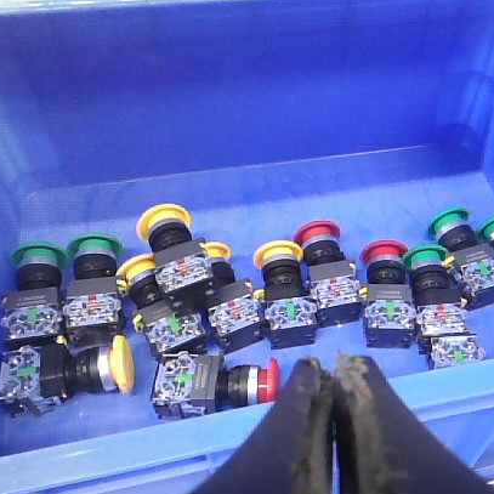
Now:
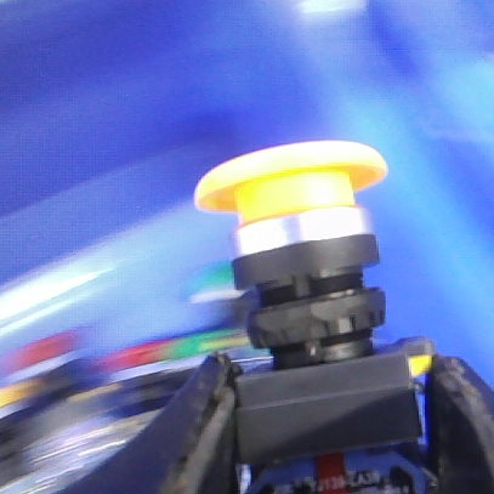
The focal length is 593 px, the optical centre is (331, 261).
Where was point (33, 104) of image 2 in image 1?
[367, 72]
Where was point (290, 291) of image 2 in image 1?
moved
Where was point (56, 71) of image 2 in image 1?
[393, 51]
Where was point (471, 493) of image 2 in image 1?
on the gripper
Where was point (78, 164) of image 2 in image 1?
[365, 133]
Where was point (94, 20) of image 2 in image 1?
[431, 20]
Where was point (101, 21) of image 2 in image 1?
[435, 23]
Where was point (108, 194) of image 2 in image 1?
[374, 162]
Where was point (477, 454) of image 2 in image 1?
on the gripper
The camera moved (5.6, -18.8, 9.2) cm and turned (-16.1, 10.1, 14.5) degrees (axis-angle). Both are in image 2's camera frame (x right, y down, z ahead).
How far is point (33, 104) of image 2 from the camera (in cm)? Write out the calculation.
In image 1: (367, 72)
Lens distortion: small
With the camera's turn undone = (367, 72) rotated by (16.1, -10.1, -14.5) degrees = (180, -128)
Disparity in y = -128 - 104 = -232 px
Pixels from centre = -128 - 261 = -389 px
Depth = (focal length * move down - pixels from centre * move ahead) / disparity = (593 * (-18.8) - (-389) * 9.2) / (-232) = (-11148.4 - (-3578.8)) / (-232) = -7569.6 / (-232) = 32.6 cm
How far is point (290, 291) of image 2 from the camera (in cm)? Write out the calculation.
In image 1: it moved, so can't triangulate
Depth by eye ≈ 10.7 cm
